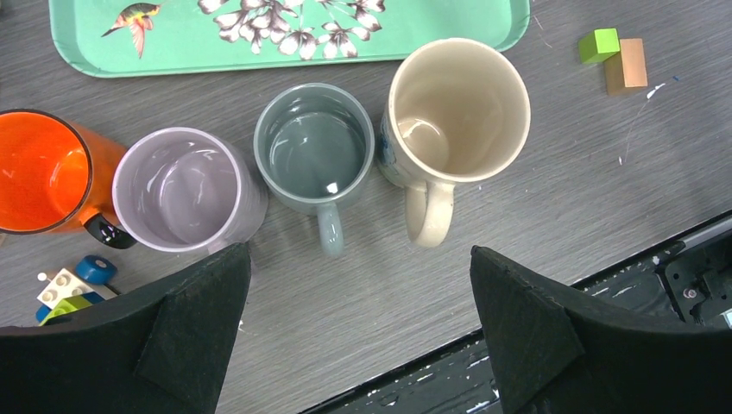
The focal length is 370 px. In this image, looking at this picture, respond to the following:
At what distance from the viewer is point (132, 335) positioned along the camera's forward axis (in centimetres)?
7.4

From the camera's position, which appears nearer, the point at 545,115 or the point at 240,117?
the point at 240,117

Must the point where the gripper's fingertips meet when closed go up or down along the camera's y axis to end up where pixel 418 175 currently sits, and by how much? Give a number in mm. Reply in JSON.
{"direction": "up", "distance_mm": 41}

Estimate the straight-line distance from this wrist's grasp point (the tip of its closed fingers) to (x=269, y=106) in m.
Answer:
0.171

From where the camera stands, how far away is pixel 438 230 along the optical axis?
0.807 feet

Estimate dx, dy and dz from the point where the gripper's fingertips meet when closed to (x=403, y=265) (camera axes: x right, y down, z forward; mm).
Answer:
(39, 37, 215)

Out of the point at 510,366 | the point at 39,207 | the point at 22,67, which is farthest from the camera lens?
the point at 22,67

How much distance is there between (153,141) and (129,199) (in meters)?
0.047

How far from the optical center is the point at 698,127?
405 millimetres

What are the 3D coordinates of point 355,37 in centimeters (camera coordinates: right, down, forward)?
(-1.0, -17.0, 36.7)

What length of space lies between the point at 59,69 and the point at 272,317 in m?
0.304

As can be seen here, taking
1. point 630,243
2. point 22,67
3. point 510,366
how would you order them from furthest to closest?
point 630,243, point 22,67, point 510,366

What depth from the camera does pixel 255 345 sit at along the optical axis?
346mm

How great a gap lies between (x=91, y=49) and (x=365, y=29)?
0.258 metres

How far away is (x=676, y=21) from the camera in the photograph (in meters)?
0.409

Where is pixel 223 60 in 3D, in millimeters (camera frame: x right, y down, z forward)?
(-136, -142, 354)

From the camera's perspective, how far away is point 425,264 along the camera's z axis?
36.6cm

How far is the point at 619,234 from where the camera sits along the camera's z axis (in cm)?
38.8

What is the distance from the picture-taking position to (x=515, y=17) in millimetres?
382

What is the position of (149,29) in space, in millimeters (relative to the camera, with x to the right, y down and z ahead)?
(-204, -169, 348)

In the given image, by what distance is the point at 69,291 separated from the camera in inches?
11.98

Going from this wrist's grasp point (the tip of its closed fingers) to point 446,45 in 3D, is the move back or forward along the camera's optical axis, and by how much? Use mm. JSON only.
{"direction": "forward", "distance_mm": 87}

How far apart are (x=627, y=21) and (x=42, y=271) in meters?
0.636

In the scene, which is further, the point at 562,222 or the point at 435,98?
the point at 562,222

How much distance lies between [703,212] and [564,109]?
191mm

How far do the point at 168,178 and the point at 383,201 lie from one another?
0.202 m

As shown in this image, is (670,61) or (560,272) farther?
(670,61)
